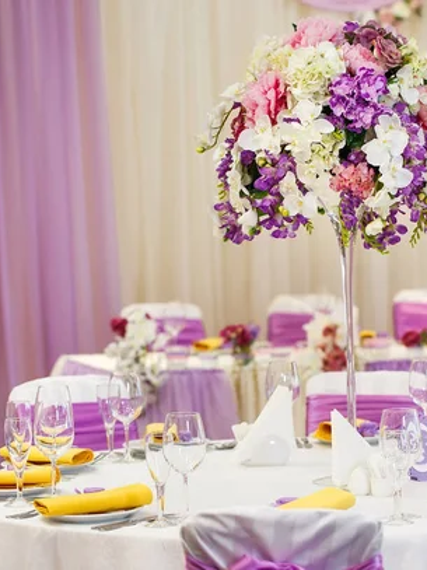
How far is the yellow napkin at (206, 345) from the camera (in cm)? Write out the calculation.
Edge pixels: (192, 346), (224, 342)
Physical size ≈ 15.0 cm
Apparent size = sqrt((224 - 192)^2 + (346 - 342)^2) = 32 px
Focal length ≈ 1240 px
Distance from the camera = focal length * physical size / apparent size = 1240 * 15.0 / 32 = 581.2 cm
